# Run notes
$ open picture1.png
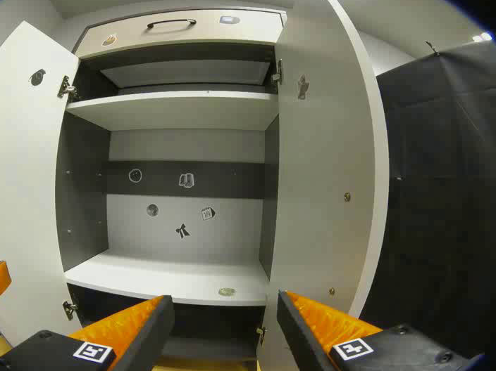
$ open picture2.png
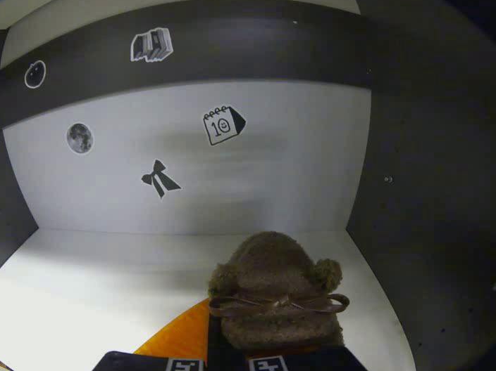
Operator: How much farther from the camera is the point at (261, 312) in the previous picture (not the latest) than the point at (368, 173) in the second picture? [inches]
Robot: 7.7 inches
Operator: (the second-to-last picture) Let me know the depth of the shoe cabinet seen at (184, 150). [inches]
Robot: ~26.8 inches
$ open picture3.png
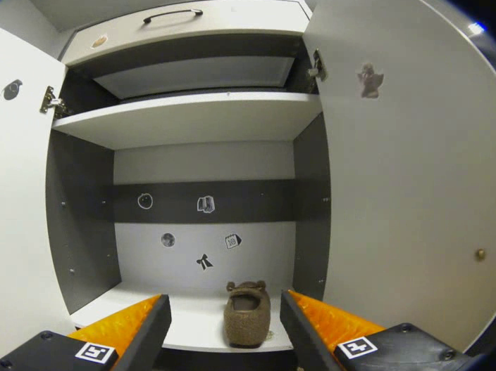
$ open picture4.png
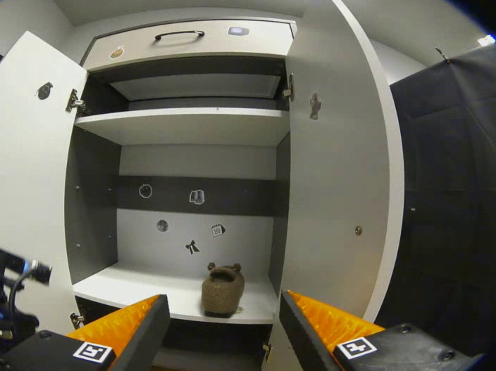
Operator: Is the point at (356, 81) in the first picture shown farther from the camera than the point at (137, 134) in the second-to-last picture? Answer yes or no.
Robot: No
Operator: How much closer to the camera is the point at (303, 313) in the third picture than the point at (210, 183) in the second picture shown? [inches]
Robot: 6.0 inches
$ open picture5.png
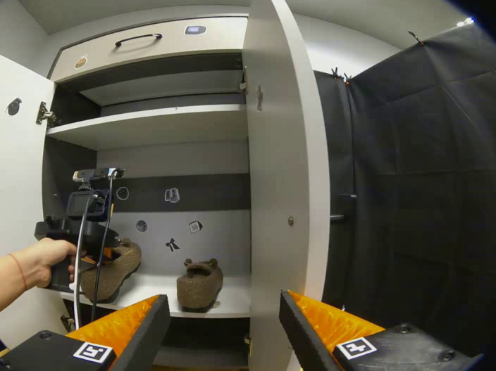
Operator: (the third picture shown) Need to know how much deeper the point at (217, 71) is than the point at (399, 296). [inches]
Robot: ~13.2 inches
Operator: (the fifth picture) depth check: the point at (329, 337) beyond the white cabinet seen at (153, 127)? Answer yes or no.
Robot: No
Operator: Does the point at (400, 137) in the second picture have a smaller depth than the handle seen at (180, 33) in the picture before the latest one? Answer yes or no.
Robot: Yes
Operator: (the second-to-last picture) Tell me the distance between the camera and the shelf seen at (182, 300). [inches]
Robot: ~17.0 inches
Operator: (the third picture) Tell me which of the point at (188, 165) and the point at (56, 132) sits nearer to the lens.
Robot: The point at (56, 132)
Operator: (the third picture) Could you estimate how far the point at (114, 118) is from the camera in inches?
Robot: ~13.0 inches
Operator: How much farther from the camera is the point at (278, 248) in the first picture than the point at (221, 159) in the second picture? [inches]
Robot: 5.2 inches
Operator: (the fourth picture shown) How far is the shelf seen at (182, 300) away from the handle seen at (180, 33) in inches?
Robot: ~27.7 inches
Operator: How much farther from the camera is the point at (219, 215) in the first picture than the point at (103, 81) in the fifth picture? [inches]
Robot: 10.4 inches
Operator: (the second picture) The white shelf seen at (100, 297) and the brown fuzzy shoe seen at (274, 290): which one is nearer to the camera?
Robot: The brown fuzzy shoe
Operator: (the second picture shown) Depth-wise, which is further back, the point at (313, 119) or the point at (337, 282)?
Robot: The point at (313, 119)
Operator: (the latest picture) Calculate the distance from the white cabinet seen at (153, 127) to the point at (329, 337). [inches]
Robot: ~20.7 inches
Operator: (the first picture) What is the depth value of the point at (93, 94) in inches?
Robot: ~18.2 inches
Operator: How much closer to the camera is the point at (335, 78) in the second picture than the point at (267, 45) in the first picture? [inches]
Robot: 8.1 inches
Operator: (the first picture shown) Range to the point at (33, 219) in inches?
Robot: ~11.0 inches
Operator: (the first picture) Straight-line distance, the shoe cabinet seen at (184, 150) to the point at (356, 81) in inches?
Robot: ~23.5 inches
